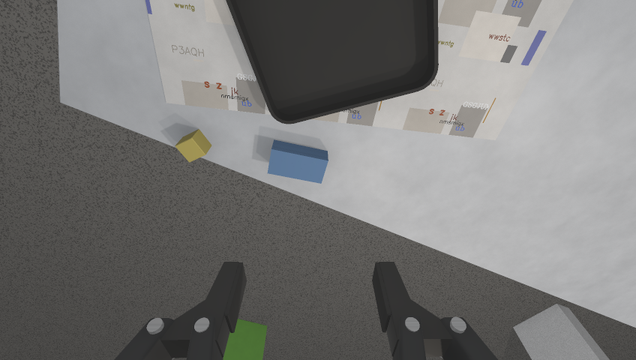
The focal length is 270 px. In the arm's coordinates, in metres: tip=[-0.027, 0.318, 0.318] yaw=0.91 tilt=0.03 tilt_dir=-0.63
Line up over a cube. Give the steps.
Cube: at (193, 145)
Spot straight below the gripper: (313, 76)
Error right in the picture ≈ -0.175 m
Error up in the picture ≈ -0.091 m
Picture right, in the arm's axes = (cos(yaw), sin(yaw)) = (cos(0.91), sin(0.91)) = (0.614, 0.790)
Picture up, in the arm's axes = (-sin(yaw), cos(yaw)) = (-0.790, 0.614)
Move = error right × picture right + error up × picture up = -0.175 × (0.614, 0.790) + (-0.091) × (-0.790, 0.614) = (-0.036, -0.194) m
Target = tip + move = (-0.027, 0.318) + (-0.036, -0.194) = (-0.063, 0.124) m
Distance to move = √((-0.036)² + (-0.194)²) = 0.197 m
Already lined up (within 0.02 m)? 0.197 ≥ 0.02, so no
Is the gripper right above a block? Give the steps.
Block: at (298, 161)
Spot straight below the gripper: (313, 76)
Error right in the picture ≈ -0.023 m
Error up in the picture ≈ -0.118 m
Picture right, in the arm's axes = (cos(yaw), sin(yaw)) = (cos(0.91), sin(0.91)) = (0.614, 0.790)
Picture up, in the arm's axes = (-sin(yaw), cos(yaw)) = (-0.790, 0.614)
Move = error right × picture right + error up × picture up = -0.023 × (0.614, 0.790) + (-0.118) × (-0.790, 0.614) = (0.079, -0.091) m
Target = tip + move = (-0.027, 0.318) + (0.079, -0.091) = (0.052, 0.227) m
Distance to move = √(0.079² + (-0.091)²) = 0.121 m
Lined up (within 0.02 m)? 0.121 ≥ 0.02, so no
